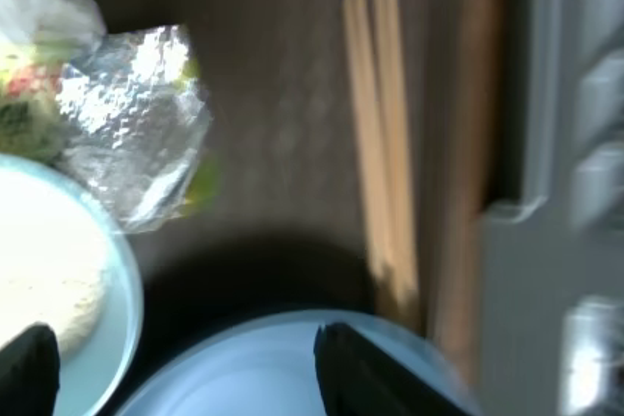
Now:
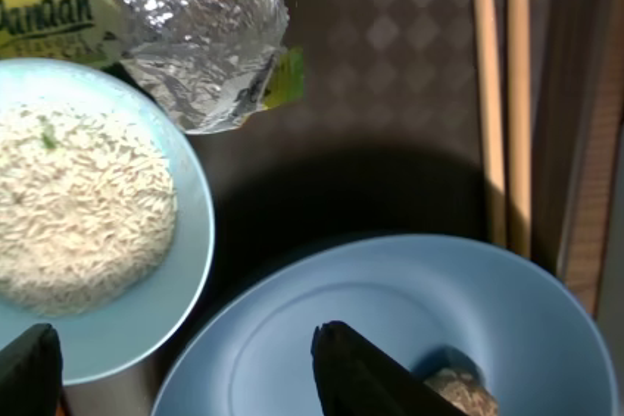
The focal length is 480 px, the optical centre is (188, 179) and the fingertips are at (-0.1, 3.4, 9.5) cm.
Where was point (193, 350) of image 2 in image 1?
out of view
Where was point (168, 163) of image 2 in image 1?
[100, 244]
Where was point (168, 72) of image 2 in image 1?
[102, 165]
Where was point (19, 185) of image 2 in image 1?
out of view
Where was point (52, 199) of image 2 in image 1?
out of view
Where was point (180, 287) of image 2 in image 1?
[107, 359]
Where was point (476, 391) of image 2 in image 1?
out of view
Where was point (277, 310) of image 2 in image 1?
[196, 384]
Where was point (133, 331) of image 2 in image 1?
[61, 404]
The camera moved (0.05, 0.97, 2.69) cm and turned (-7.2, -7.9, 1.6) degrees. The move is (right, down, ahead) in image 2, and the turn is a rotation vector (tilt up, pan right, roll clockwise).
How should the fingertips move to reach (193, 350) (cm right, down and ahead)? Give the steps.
In image 1: out of view, so can't triangulate
Depth ≈ 18.4 cm
Right of the camera = (x - centre x) · depth / focal length = (193 - 188) · 18.4 / 480 = 0.2 cm
Down from the camera = (y - centre y) · depth / focal length = (350 - 179) · 18.4 / 480 = 6.6 cm
Offset = (right, down, depth) - fingertips = (0.2, 6.6, 18.4) - (-0.1, 3.4, 9.5) = (0.3, 3.2, 8.9) cm
Between the fingers? no
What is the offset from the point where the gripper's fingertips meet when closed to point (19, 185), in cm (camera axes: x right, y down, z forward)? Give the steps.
In image 1: out of view, so can't triangulate
Depth ≈ 19.5 cm
Right of the camera = (x - centre x) · depth / focal length = (19 - 188) · 19.5 / 480 = -6.9 cm
Down from the camera = (y - centre y) · depth / focal length = (185 - 179) · 19.5 / 480 = 0.2 cm
Offset = (right, down, depth) - fingertips = (-6.9, 0.2, 19.5) - (-0.1, 3.4, 9.5) = (-6.8, -3.2, 10.0) cm
Between the fingers? no
